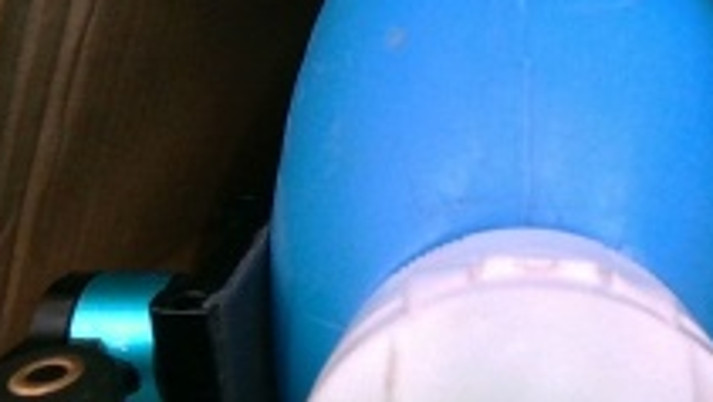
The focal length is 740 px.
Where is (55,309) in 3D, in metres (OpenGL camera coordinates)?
(-0.032, -0.012, -0.082)

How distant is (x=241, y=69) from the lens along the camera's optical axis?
162 millimetres

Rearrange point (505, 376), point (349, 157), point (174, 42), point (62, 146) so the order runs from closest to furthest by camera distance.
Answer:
point (505, 376)
point (349, 157)
point (62, 146)
point (174, 42)

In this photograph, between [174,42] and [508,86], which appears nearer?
[508,86]

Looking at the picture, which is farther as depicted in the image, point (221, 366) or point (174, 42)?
point (174, 42)

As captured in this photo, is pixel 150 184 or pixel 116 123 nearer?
pixel 116 123

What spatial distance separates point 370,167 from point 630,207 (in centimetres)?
2.6

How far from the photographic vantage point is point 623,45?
0.07 metres

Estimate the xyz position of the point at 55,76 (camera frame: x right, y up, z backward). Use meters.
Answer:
(-0.036, 0.015, -0.094)

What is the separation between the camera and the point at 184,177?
0.509 ft

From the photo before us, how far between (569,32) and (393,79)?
0.02m

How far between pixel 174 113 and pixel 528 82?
8.2 cm

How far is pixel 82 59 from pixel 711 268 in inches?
3.14

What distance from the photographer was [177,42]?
12.5 cm

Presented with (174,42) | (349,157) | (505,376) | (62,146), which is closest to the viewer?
(505,376)

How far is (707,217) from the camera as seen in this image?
0.07 m

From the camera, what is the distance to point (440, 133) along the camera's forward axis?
7.1 centimetres

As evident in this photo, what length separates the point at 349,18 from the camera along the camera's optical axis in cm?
8.3

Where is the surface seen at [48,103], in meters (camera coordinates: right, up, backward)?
(-0.037, 0.012, -0.094)

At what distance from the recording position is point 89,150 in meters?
0.11

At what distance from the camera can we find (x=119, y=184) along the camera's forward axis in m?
0.12

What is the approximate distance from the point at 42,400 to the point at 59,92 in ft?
0.14

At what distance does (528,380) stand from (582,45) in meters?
0.04
